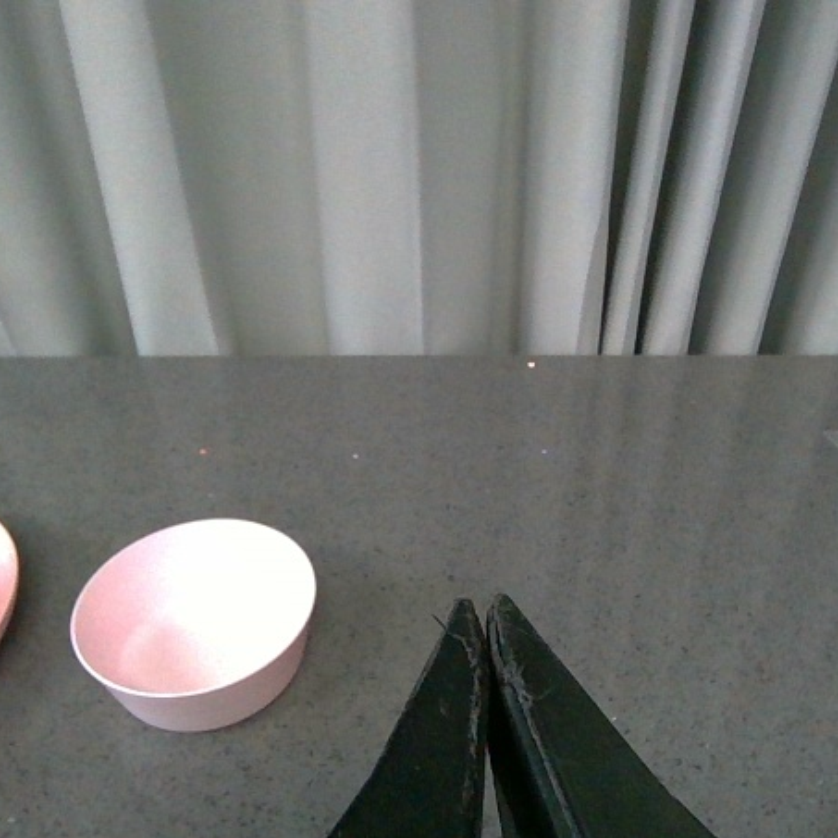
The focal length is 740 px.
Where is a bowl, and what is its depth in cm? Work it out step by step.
Position in the image: (191, 624)
Endpoints: (118, 701), (284, 535)
Size in pixels = sqrt((284 - 118)^2 + (701 - 535)^2) = 235 px
True size: about 11.7 cm
Depth = focal length * true size / size in pixels = 740 * 11.7 / 235 = 36.8 cm
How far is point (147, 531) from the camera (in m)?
0.478
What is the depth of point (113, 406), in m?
0.616
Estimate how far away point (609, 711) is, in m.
0.361
